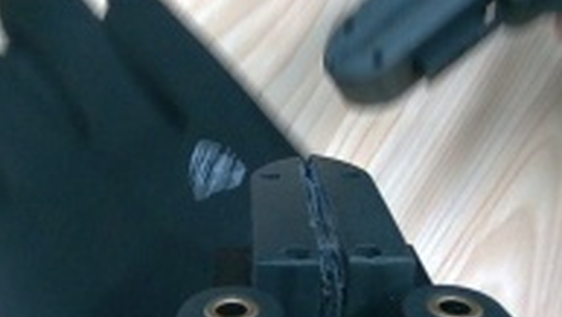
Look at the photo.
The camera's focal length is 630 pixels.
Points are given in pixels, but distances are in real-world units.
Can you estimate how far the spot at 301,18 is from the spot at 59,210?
~13.4 cm.
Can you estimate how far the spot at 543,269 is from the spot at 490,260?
~2.0 cm.
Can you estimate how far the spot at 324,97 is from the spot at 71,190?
~10.2 cm.
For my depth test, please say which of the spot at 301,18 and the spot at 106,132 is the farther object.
The spot at 301,18.
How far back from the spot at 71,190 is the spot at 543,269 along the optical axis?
~3.7 cm.
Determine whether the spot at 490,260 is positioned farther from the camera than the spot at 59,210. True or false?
True.
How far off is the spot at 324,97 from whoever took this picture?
~24.0 cm.
